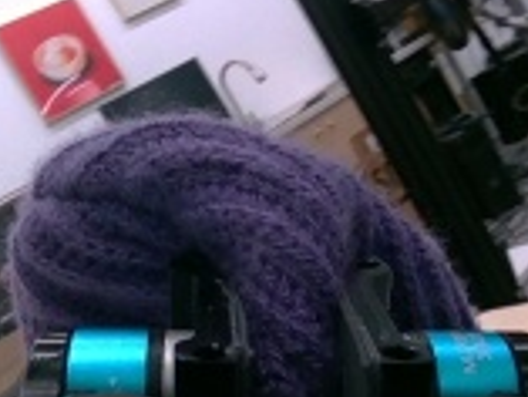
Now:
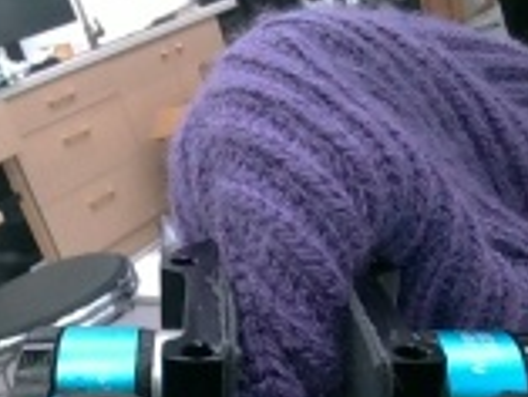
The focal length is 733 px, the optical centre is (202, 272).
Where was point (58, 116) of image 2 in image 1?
hidden
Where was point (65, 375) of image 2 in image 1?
moved
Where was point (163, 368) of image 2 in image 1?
on the gripper
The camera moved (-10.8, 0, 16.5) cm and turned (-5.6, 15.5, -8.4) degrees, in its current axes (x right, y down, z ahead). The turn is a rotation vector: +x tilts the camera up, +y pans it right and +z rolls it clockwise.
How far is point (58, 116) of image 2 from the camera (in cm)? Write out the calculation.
In image 1: hidden, so can't triangulate
Depth by eye ≈ 285.4 cm
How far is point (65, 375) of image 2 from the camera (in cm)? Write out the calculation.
In image 1: it moved, so can't triangulate
Depth by eye ≈ 8.8 cm
